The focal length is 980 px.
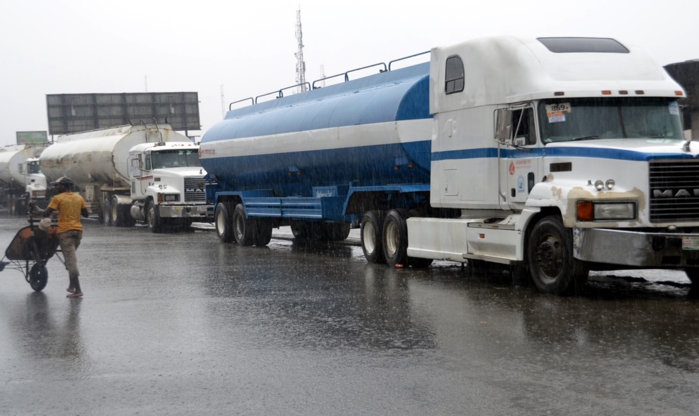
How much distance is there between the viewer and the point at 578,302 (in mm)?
11613

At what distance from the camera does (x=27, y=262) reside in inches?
560

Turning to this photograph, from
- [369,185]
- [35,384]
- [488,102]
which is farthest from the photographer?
[369,185]

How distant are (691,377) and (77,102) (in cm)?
5716

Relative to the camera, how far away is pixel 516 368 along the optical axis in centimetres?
780

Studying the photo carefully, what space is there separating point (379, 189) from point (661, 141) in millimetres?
5791

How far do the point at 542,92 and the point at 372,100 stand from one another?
4.83 meters

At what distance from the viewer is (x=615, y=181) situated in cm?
1170

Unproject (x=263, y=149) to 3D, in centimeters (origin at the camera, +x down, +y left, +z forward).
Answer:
(-128, 189, 2150)

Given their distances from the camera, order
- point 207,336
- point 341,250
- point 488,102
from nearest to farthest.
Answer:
point 207,336 < point 488,102 < point 341,250

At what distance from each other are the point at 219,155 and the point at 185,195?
6.03 metres

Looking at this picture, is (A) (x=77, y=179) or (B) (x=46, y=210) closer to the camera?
(B) (x=46, y=210)

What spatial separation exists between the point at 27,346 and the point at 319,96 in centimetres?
1161

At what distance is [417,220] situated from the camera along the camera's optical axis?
1555 cm

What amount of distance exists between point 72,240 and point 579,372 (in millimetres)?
8003

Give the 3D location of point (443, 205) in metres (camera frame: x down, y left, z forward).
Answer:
(-0.04, -1.44, 15.02)

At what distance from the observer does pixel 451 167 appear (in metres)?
14.7

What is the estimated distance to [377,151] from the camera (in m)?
16.7

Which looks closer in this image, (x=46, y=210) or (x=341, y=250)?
(x=46, y=210)

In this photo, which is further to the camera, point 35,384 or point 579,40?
point 579,40

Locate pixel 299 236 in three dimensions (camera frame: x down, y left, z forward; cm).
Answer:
(71, 126, 2477)

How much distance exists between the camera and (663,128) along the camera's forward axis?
41.3 ft

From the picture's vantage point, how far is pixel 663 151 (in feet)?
37.7
